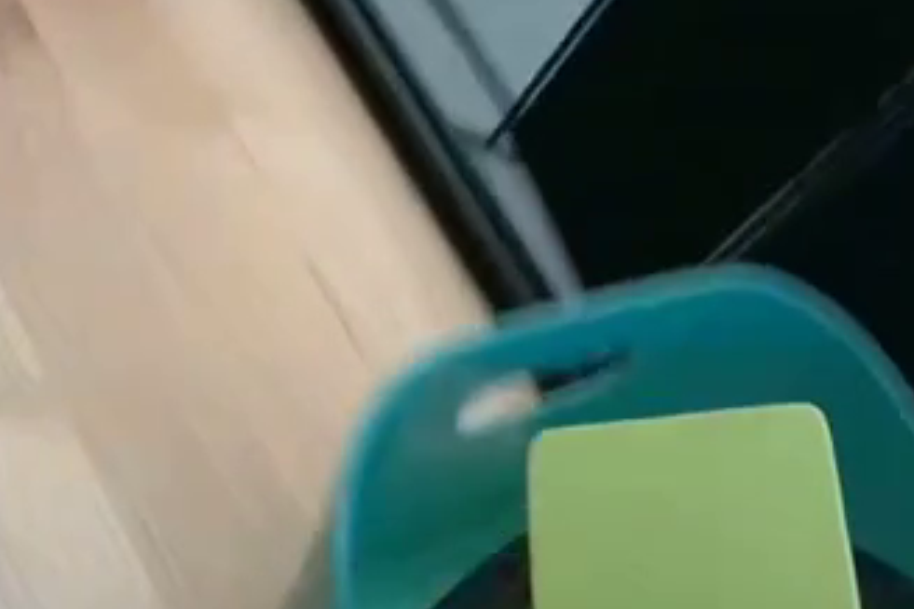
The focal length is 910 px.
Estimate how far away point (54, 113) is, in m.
0.292
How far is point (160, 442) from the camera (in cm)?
26.1
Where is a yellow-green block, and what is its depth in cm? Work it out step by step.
Position in the image: (691, 571)
Edges: (531, 590), (854, 560)
Span in pixels = sqrt((854 - 531)**2 + (590 - 560)**2) = 324 px
Actual span ~ 3.0 cm
Distance = focal length * actual span / span in pixels = 910 * 3.0 / 324 = 8.4 cm
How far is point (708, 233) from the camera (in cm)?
144.3
